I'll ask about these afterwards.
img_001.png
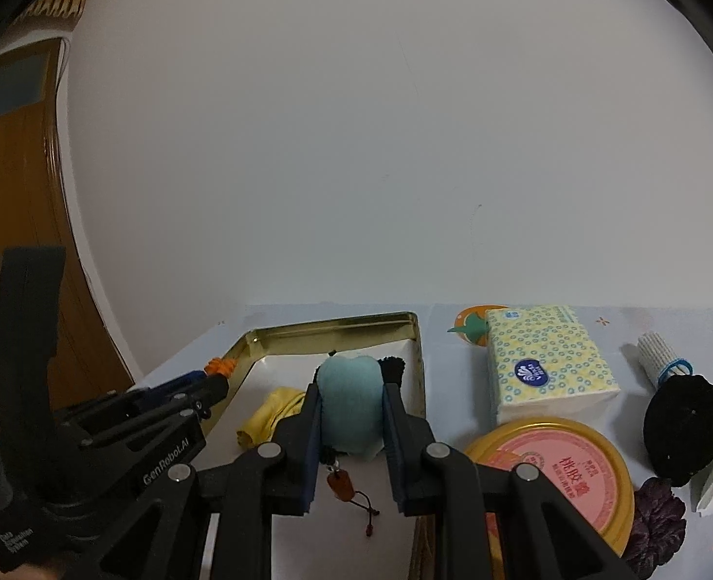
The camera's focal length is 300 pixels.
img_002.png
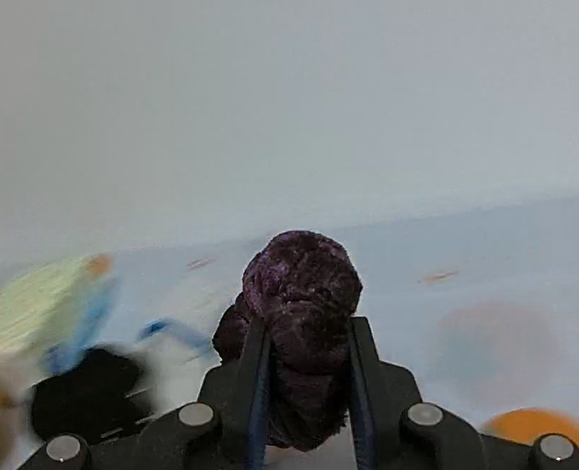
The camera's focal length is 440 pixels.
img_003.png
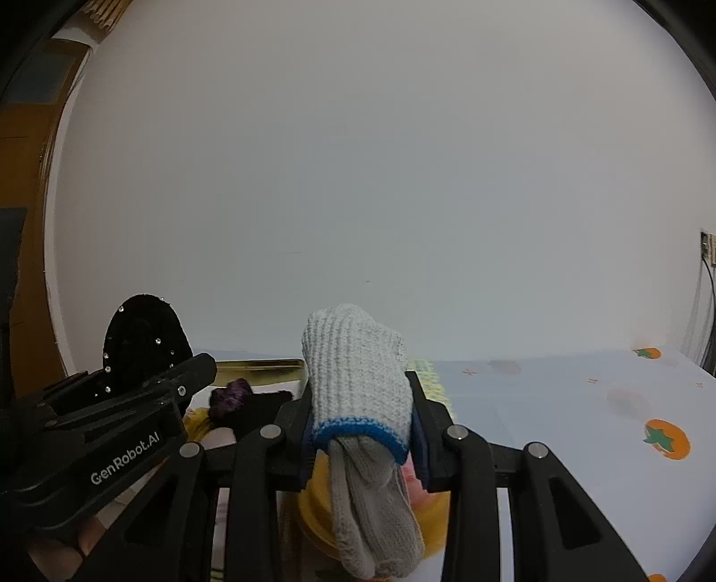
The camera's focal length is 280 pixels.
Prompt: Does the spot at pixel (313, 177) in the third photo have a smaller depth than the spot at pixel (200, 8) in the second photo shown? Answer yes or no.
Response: No.

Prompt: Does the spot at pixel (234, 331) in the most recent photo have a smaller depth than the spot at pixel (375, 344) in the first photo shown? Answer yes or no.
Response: No.

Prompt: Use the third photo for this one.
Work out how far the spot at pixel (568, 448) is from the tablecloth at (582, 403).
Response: 0.092 m.

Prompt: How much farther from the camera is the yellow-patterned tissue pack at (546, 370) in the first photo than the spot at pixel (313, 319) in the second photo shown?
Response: 0.057 m.

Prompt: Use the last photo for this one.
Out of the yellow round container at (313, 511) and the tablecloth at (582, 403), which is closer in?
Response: The yellow round container.

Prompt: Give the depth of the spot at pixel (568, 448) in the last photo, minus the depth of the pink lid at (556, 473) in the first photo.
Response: 0.079 m.

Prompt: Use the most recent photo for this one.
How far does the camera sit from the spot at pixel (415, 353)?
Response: 0.415 m.

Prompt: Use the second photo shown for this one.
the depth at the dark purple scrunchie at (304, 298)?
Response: 0.110 m.

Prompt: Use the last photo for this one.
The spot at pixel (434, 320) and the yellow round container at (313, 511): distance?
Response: 0.327 m.

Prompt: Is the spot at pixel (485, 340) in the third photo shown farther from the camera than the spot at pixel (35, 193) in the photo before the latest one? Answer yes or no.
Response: No.

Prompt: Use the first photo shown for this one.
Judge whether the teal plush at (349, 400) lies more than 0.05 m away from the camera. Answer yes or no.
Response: Yes.

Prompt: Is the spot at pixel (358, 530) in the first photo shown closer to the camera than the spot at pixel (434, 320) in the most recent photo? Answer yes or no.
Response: Yes.

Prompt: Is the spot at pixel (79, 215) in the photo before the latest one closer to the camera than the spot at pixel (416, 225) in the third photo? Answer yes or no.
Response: No.

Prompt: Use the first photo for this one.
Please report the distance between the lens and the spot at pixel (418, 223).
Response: 0.367 m.

